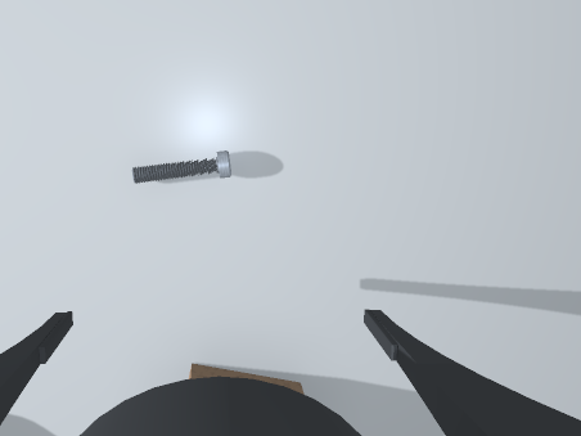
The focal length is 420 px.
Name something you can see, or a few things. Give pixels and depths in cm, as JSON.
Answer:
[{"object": "bolt", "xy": [184, 169], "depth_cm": 18.6}]

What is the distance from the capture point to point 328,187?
210 millimetres

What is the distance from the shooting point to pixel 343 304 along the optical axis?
226 millimetres

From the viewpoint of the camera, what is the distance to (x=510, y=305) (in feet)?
0.796

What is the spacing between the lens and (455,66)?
207 millimetres

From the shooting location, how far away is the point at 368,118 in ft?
0.674

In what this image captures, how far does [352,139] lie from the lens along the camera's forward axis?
0.207m

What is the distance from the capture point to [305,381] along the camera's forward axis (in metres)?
0.233

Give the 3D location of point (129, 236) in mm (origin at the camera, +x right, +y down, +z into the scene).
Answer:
(-79, 9, 198)

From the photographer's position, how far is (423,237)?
225 mm

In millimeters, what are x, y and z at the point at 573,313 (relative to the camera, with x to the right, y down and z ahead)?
(144, 48, 250)
